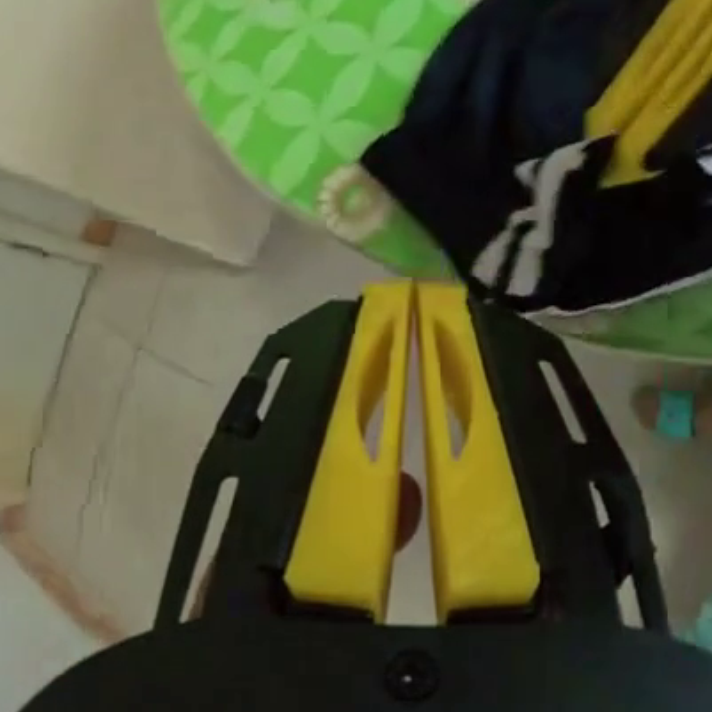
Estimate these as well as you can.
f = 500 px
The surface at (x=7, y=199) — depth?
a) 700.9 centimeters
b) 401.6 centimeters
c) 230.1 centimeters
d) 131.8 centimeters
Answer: d
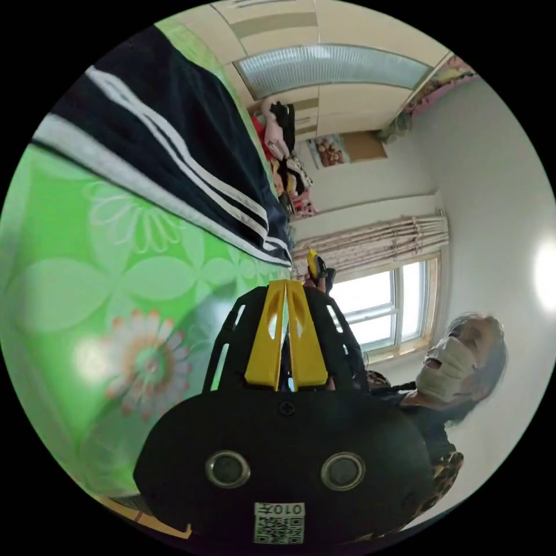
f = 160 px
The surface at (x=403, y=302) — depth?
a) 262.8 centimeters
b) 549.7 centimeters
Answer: a
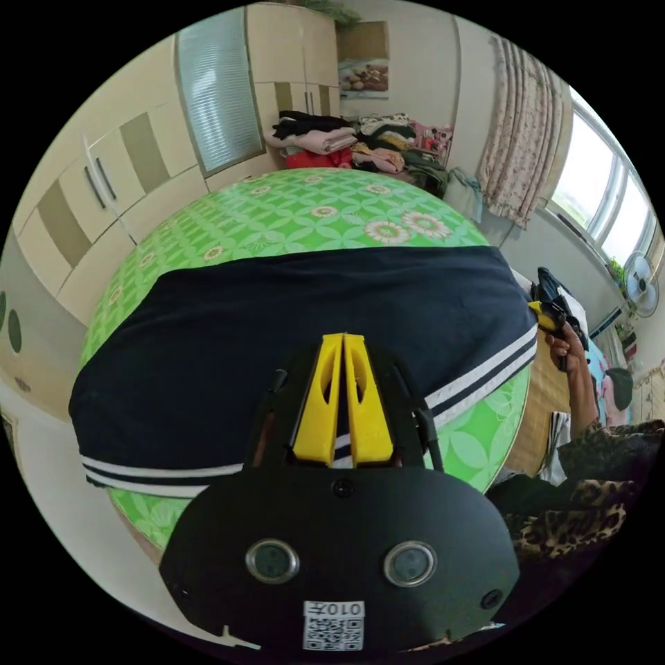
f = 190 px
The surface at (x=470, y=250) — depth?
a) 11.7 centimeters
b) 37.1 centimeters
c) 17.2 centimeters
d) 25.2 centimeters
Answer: b
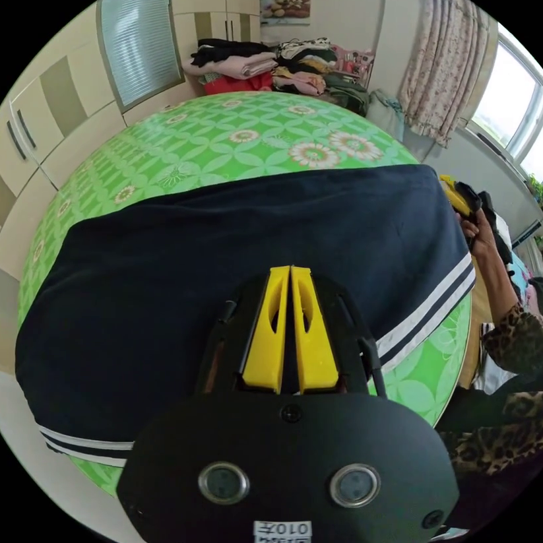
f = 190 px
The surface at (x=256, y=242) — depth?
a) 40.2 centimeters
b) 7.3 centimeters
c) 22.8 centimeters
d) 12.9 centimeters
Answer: c
